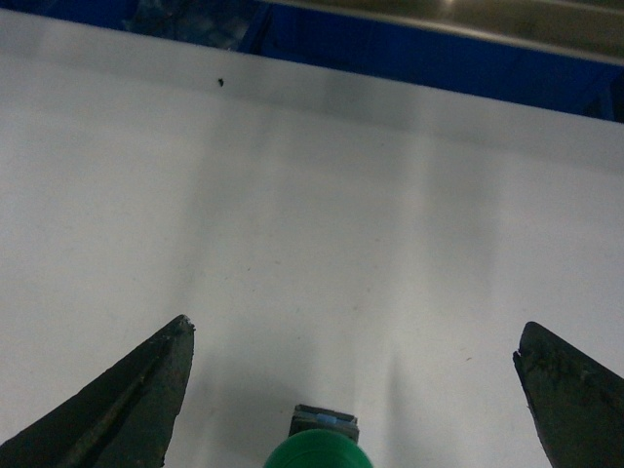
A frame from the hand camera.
1. Which of pixel (303, 402) and pixel (252, 227) is at the greater distance from the camera?
pixel (252, 227)
2. Distance of pixel (170, 228) from the lens? Use centimeters. Leave out the unit.
22.4
3. Tell me how far into the scene pixel (8, 194) sits, measured from the camera. Use centimeters. Leave out the unit.
23.0
4. What's the range from the camera to pixel (303, 253)? Use centimeters. Leave out the unit.
22.1
5. How much distance separates the camera from pixel (567, 221)? Use centimeters. Leave out the unit.
23.3
